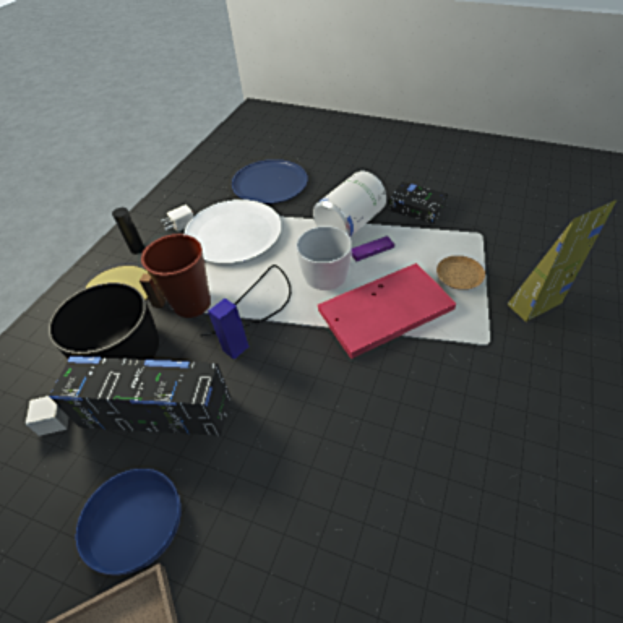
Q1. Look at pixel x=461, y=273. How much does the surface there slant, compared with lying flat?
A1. 0°.

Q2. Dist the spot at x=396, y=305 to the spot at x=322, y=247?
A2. 155 mm.

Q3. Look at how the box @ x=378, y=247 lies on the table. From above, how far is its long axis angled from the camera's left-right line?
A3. 25°.

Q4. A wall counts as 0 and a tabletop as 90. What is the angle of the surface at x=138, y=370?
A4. 90°.

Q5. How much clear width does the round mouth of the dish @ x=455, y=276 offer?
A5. 70 mm.

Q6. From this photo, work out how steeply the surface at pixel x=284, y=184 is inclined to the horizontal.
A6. 0°.

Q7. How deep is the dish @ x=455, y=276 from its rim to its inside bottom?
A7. 8 mm.

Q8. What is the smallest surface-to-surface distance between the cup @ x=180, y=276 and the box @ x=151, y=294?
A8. 8 mm.

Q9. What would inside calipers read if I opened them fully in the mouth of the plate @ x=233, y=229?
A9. 156 mm.

